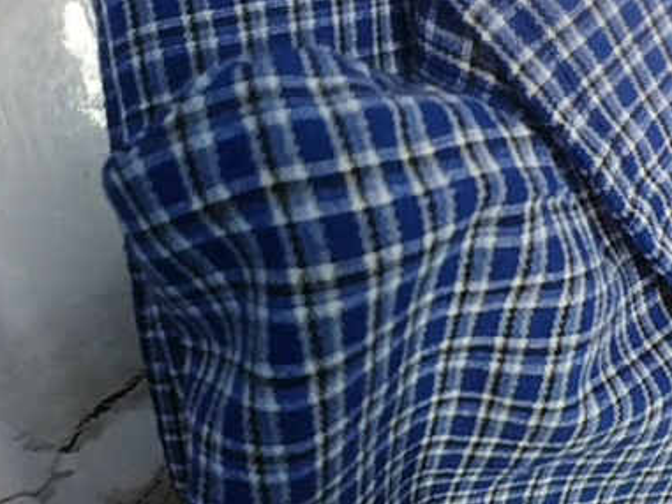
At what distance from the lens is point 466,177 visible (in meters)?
0.073

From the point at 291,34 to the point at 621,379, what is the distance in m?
0.086

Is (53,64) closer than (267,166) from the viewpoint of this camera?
No

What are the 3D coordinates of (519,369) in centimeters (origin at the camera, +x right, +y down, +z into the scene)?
(2.9, 1.9, 9.1)

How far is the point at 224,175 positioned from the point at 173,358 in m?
0.039

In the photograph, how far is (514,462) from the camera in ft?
0.331

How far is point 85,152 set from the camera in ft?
0.279

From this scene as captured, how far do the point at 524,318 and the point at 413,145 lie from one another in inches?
1.42

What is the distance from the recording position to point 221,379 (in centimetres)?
7.0

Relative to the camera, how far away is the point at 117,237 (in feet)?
0.290

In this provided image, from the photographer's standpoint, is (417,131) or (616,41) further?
(616,41)

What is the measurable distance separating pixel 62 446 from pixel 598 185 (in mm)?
99

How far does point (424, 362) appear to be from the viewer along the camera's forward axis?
83mm

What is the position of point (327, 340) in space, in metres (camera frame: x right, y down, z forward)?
(-0.001, 0.010, 0.066)

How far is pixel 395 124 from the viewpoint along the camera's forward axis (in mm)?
65

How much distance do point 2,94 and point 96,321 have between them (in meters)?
0.039

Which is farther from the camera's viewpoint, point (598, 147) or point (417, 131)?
point (598, 147)

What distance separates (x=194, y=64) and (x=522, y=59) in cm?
4.8

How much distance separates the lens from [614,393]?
0.103m

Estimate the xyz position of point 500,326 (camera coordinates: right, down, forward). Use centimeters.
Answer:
(2.5, 1.1, 8.7)

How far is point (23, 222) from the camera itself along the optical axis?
83 mm
